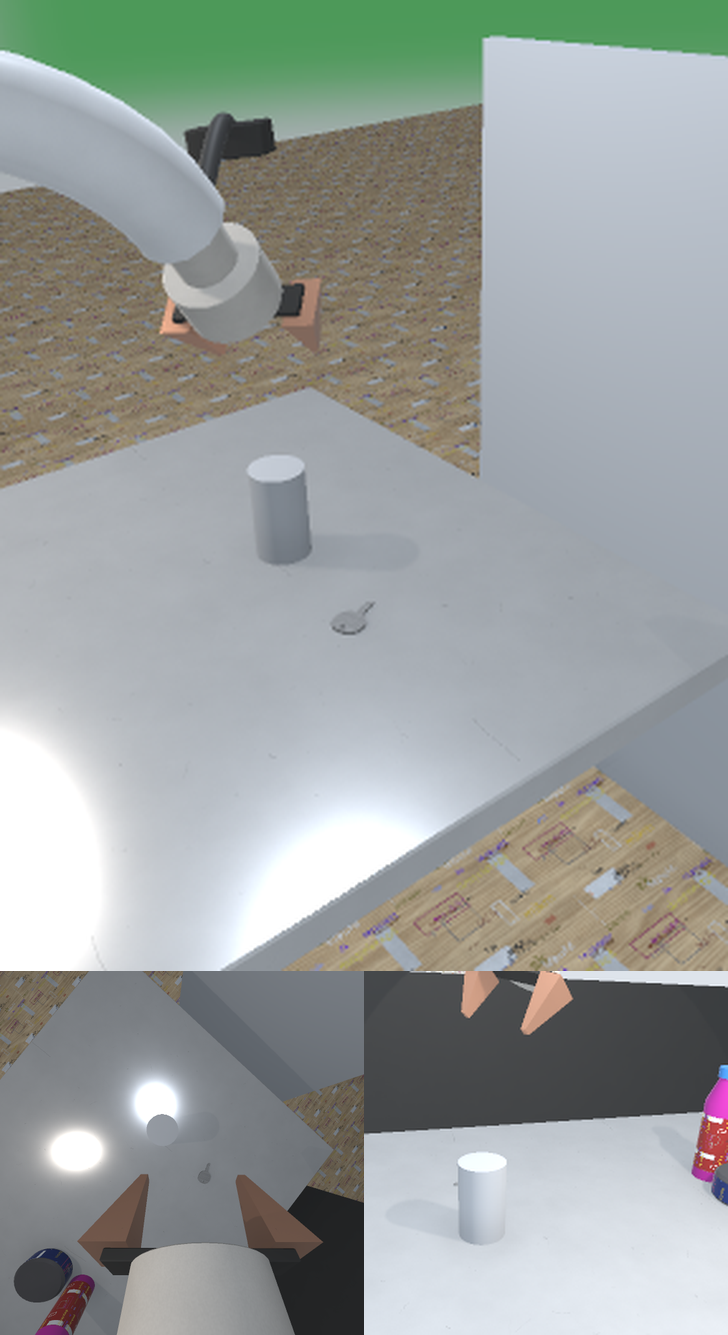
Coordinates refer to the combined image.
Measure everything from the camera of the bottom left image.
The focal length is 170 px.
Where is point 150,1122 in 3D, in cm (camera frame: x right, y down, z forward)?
(-4.8, -4.7, 25.4)

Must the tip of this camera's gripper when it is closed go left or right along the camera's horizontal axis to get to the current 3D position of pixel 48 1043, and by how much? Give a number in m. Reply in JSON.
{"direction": "left", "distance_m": 0.254}

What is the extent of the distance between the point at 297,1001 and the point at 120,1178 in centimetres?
63.6

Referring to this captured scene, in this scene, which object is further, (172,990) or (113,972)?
(172,990)

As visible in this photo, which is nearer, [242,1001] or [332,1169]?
[242,1001]

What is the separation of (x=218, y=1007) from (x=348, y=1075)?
48.8 centimetres

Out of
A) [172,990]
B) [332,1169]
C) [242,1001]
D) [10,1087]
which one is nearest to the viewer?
[10,1087]

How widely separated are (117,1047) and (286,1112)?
0.377 meters

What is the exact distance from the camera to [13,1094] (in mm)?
303

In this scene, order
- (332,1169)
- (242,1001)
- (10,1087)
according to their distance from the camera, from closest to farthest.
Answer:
(10,1087) → (242,1001) → (332,1169)

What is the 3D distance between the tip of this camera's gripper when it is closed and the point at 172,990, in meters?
1.180

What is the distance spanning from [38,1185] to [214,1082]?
40.2 centimetres

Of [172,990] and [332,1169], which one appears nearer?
[172,990]

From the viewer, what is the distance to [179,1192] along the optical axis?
1.155ft

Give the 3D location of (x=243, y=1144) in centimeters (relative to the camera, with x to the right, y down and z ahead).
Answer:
(13.4, -1.8, 36.2)

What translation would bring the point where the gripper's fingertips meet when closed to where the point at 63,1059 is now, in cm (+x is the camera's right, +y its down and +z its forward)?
(-23.0, -19.5, 17.5)

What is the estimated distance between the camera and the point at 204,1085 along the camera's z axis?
34.3 centimetres

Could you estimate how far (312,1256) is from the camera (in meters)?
0.554

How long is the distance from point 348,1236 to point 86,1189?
74.6 centimetres

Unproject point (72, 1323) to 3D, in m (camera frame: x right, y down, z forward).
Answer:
(-0.174, 0.268, 0.261)

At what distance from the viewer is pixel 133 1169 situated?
337 millimetres

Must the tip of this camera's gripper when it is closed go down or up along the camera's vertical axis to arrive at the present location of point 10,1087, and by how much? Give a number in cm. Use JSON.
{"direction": "up", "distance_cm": 13.9}

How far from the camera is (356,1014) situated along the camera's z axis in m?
0.388

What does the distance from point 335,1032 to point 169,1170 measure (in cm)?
57.2

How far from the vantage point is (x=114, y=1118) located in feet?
1.072

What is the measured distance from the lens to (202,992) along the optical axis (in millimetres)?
599

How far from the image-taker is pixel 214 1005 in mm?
614
